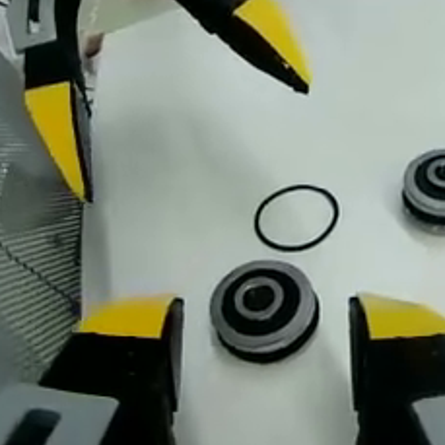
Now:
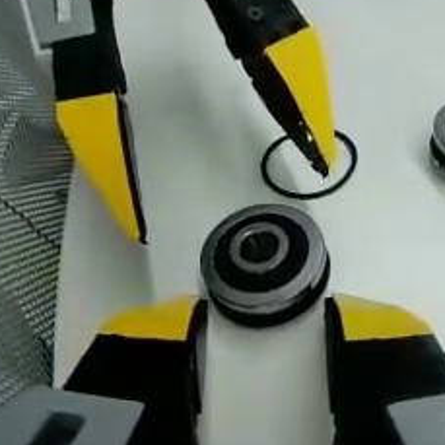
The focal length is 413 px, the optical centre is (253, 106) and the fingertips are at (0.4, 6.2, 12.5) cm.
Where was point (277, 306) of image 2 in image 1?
[277, 345]
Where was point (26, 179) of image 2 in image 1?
[21, 226]
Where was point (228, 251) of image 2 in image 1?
[232, 301]
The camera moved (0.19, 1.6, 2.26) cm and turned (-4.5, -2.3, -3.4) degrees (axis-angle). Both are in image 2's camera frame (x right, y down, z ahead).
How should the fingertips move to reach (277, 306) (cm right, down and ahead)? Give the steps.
Same point in image 1: (277, 345)
Lens distortion: too large to triangulate
Estimated depth ≈ 11.4 cm
Right of the camera ≈ 0.7 cm
Down from the camera ≈ 6.0 cm
From the fingertips = (right, down, depth) − fingertips = (0.7, 6.0, 11.4) − (0.4, 6.2, 12.5) = (0.3, -0.2, -1.1) cm
Is that point where the fingertips would close? yes
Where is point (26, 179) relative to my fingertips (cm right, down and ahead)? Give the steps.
Same point in image 1: (21, 226)
Lens distortion: too large to triangulate
Estimated depth ≈ 19.5 cm
Right of the camera ≈ -12.2 cm
Down from the camera ≈ 4.0 cm
From the fingertips = (right, down, depth) − fingertips = (-12.2, 4.0, 19.5) − (0.4, 6.2, 12.5) = (-12.6, -2.2, 7.0) cm
Is that point where the fingertips would close? no
